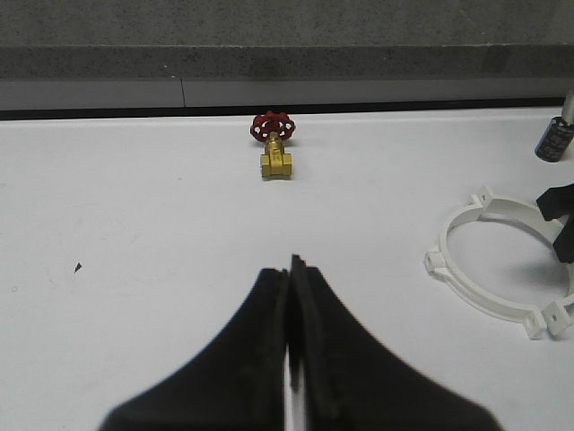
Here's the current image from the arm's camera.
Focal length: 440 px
| the spot at pixel (397, 186) observed depth (cm) | 48.4 |
| the spot at pixel (399, 62) distance from lens (cm) | 52.1 |
| the spot at pixel (291, 261) camera depth (cm) | 40.2 |
| depth at the spot at pixel (435, 394) (cm) | 6.4 |
| the spot at pixel (435, 394)–the spot at pixel (291, 261) distance (cm) | 34.0 |
| deeper object, the spot at pixel (70, 312) vs the spot at pixel (558, 147) | spot at pixel (558, 147) |
| Euclidean the spot at pixel (70, 312)–the spot at pixel (397, 186) (cm) | 33.9 |
| the spot at pixel (375, 253) to the spot at pixel (399, 62) dist (cm) | 24.1 |
